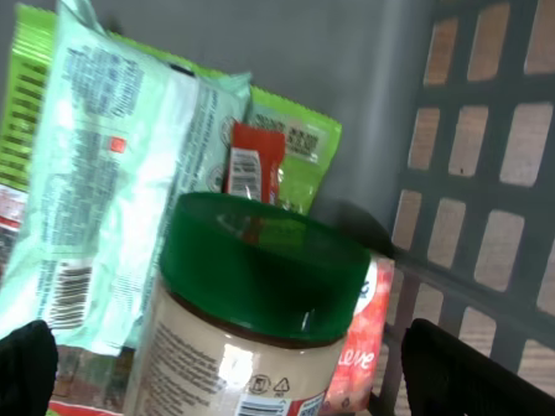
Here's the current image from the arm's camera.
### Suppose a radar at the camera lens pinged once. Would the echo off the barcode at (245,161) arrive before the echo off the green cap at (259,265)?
no

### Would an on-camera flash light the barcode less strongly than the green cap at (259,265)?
yes

